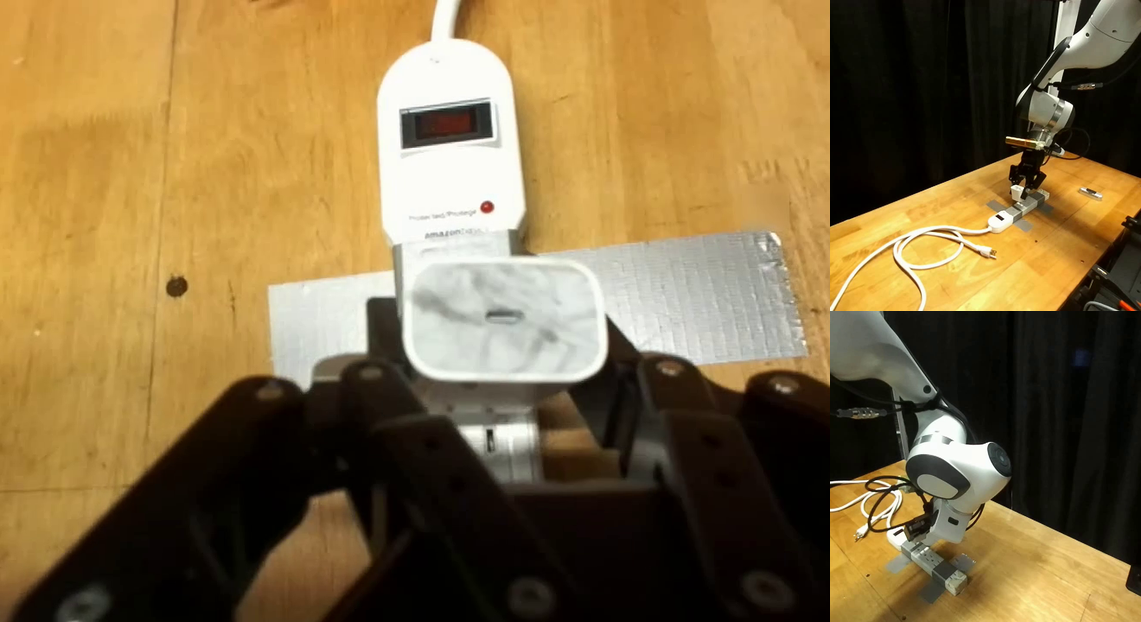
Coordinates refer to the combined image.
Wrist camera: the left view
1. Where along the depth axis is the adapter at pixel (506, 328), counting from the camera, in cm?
14.1 centimetres
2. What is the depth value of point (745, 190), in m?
0.240 metres
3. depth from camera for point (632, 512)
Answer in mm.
92 millimetres
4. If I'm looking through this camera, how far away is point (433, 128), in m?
0.227 metres
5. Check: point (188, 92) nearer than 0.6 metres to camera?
yes
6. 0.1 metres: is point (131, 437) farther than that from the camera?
yes
